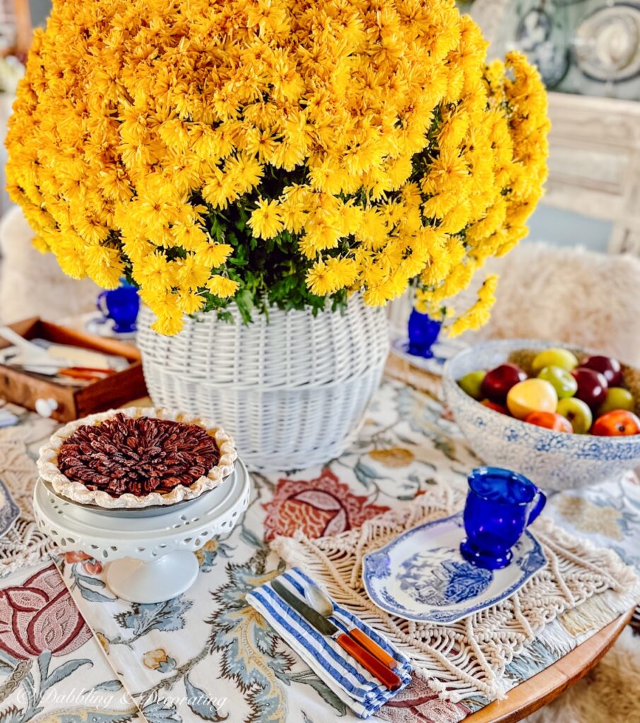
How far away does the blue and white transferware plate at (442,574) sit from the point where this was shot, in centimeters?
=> 127.2 cm
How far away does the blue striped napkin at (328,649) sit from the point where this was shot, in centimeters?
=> 113.6 cm
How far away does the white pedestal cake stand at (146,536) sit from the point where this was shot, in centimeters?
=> 111.3 cm
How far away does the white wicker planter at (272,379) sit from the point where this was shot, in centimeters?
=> 135.8 cm
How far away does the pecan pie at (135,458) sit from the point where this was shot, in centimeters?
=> 116.1 cm
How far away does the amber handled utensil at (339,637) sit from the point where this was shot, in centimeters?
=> 114.6 cm
